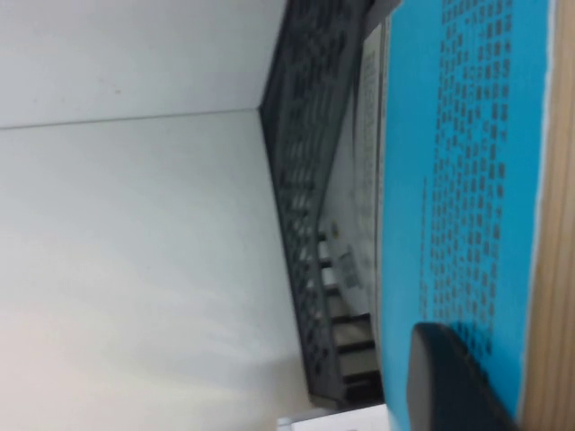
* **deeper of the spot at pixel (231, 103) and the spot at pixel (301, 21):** The spot at pixel (231, 103)
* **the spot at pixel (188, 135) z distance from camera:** 51 cm
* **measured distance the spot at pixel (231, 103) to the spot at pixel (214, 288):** 17 cm
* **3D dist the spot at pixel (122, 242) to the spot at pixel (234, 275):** 10 cm
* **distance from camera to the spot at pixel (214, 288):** 47 cm
